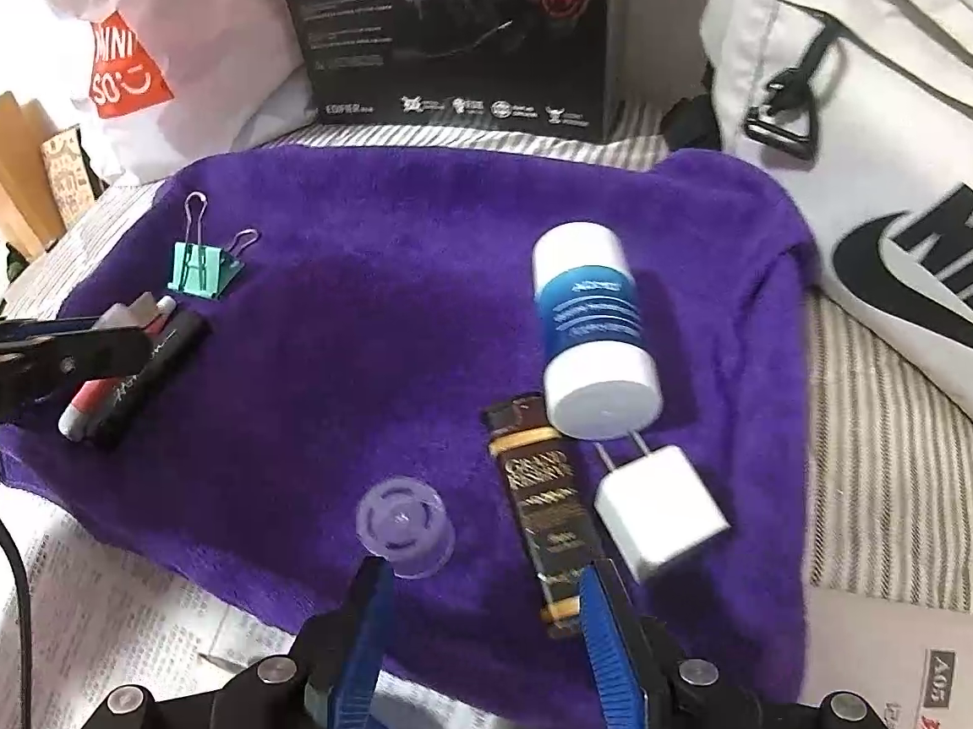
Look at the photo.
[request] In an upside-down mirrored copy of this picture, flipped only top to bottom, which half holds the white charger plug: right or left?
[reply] Right.
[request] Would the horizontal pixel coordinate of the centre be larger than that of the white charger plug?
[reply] No.
